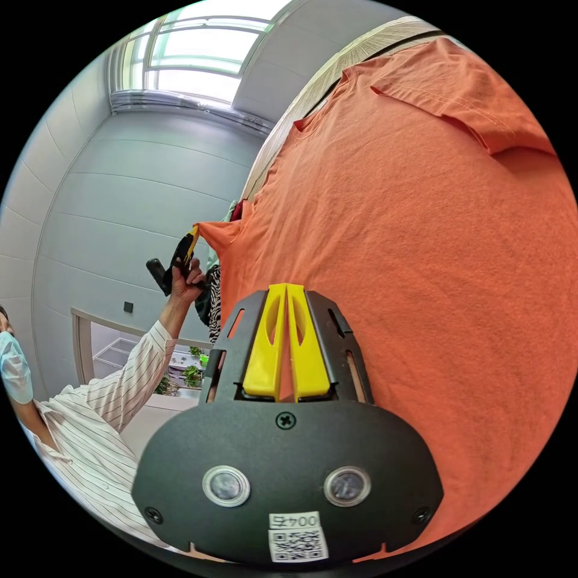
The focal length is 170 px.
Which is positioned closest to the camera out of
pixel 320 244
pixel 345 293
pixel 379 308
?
pixel 379 308

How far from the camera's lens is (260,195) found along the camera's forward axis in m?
0.417

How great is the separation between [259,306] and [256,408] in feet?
0.195

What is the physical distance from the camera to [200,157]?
134.7 centimetres

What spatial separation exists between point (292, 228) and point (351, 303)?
0.139 meters

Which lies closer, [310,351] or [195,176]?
[310,351]

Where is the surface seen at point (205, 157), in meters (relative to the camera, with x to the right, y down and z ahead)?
(-0.950, -1.505, 1.374)

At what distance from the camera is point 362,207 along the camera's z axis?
0.114 m

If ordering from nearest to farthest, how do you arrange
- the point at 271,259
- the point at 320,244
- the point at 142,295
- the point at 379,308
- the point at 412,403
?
the point at 412,403 < the point at 379,308 < the point at 320,244 < the point at 271,259 < the point at 142,295

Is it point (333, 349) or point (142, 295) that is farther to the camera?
point (142, 295)

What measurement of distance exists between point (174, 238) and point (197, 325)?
87.5cm

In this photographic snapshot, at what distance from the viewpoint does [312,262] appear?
0.158 meters

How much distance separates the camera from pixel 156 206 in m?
1.200

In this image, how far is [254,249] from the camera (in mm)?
336

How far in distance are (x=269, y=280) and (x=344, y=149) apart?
0.195 metres

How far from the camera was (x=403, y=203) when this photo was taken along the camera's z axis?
8.4 centimetres

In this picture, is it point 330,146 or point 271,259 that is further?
point 271,259

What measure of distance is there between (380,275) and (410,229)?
1.31 inches

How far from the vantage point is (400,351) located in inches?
2.91

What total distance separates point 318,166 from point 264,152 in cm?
97.0

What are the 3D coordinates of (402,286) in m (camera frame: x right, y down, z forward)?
(0.061, -0.003, 0.080)

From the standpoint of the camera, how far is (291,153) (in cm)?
30.3

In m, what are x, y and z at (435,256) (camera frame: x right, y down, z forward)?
(0.074, -0.018, 0.065)
